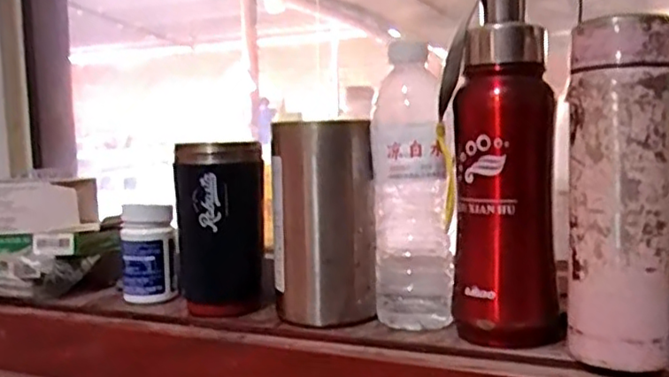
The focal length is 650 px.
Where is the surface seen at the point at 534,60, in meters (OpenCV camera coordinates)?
(0.135, -0.086, 0.440)

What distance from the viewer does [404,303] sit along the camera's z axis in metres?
0.516

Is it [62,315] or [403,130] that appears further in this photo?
[62,315]

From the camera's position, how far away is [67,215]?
623 mm

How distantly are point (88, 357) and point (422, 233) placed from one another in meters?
0.309

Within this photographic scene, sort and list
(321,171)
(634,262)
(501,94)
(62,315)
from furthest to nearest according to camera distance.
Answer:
1. (62,315)
2. (321,171)
3. (501,94)
4. (634,262)

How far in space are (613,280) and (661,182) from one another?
0.065 metres

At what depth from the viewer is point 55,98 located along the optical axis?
75.2 cm

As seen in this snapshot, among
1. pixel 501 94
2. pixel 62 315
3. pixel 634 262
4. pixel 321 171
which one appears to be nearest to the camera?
pixel 634 262

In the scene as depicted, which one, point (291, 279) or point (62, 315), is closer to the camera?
point (291, 279)

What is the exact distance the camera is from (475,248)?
1.491 ft

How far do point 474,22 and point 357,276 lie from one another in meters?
0.208

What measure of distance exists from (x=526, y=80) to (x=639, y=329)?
0.173m

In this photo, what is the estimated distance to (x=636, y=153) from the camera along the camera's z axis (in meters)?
0.387

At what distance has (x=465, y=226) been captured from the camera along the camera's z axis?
1.503ft

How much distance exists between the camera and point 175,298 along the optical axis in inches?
23.22

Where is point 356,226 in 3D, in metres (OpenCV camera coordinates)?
(0.017, 0.029, 0.507)

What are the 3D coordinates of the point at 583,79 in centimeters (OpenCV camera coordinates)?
(15.4, -6.8, 40.3)

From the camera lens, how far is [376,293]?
1.679 feet

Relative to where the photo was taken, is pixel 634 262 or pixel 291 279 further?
pixel 291 279

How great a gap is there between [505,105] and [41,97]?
51.4 cm

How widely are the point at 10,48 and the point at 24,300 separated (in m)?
0.251

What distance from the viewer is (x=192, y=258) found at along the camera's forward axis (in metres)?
0.547
